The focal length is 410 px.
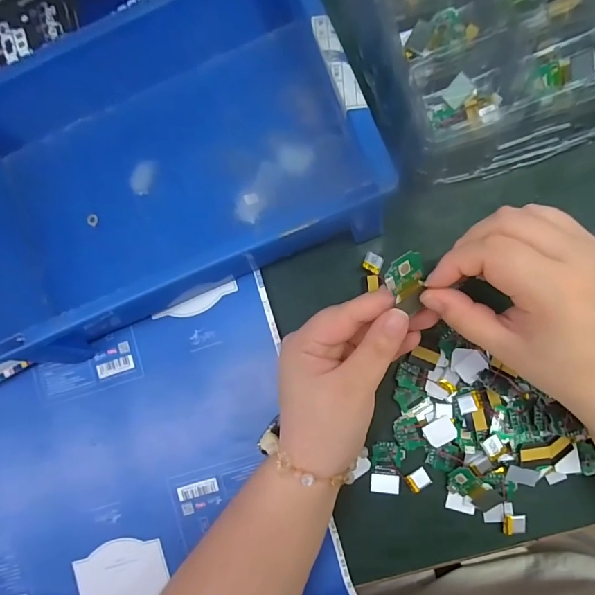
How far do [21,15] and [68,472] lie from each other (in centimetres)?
42.6

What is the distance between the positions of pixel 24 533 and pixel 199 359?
213 millimetres

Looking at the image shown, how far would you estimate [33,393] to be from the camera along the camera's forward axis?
1.198 feet

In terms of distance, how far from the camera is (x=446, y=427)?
0.28 meters

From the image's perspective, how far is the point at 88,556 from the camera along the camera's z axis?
0.33 metres

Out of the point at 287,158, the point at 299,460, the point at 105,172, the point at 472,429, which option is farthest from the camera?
the point at 105,172

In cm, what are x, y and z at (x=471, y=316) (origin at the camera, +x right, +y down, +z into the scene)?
(9.7, 1.2, 21.7)

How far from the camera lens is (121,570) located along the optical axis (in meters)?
0.33

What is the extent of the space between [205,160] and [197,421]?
0.21 m

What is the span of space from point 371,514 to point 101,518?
0.22 m

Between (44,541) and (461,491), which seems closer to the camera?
(461,491)

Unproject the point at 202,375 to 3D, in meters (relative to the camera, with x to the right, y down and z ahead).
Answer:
(-0.074, 0.066, 0.339)

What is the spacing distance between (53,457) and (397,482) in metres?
0.29

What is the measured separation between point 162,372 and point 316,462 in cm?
16.6

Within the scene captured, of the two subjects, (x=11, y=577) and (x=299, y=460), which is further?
(x=11, y=577)

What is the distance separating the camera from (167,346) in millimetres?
347

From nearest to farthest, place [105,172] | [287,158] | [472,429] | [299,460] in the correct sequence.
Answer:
[299,460], [472,429], [287,158], [105,172]

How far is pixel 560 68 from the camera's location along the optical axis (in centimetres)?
27.6

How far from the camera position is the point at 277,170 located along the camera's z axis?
13.33 inches

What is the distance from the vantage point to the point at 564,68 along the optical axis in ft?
0.90

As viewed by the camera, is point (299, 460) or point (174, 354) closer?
point (299, 460)

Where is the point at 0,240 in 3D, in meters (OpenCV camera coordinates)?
(-0.227, -0.039, 0.366)

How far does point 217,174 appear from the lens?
0.36 metres
